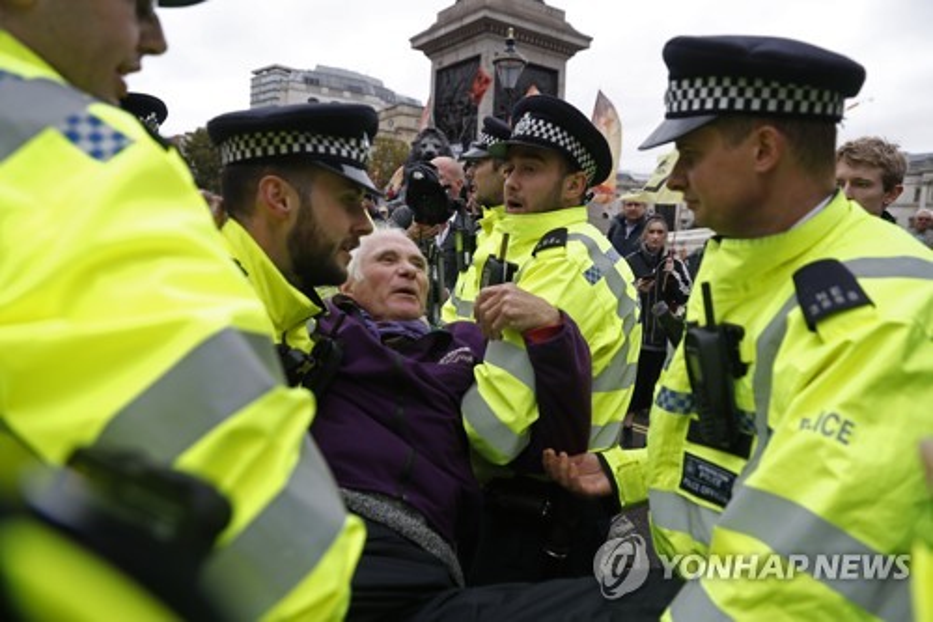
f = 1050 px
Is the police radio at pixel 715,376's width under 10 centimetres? Yep
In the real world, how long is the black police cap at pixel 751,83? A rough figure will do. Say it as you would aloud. Twenty-five centimetres
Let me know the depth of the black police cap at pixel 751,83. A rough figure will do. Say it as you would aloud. One hundred thirty-one centimetres
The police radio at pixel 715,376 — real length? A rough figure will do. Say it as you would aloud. Twenty-one centimetres
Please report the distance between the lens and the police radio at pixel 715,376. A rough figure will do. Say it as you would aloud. One hundred thirty centimetres
